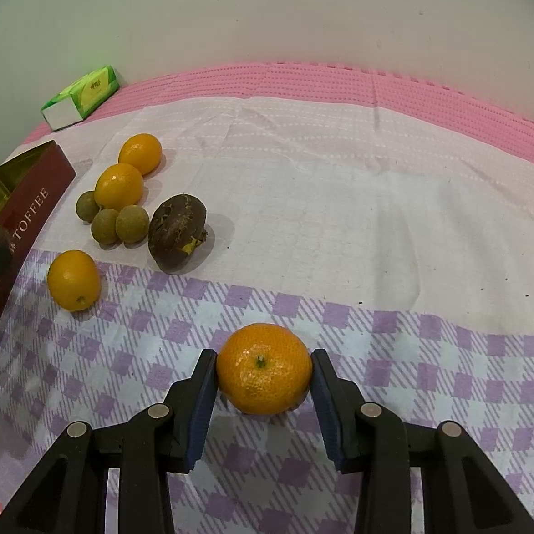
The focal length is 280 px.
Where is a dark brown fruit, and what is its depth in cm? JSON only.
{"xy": [177, 230], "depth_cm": 13.9}
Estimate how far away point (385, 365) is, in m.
0.119
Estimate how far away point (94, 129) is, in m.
0.305
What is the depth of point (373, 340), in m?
0.128
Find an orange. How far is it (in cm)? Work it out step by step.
Pixel: (263, 363)
Opposite edges: (216, 368), (311, 368)
Size in the image = 311 − 216 = 95 px
True size ≈ 3.7 cm
Distance from the camera = focal length × true size / size in the image = 280 × 3.7 / 95 = 10.9 cm
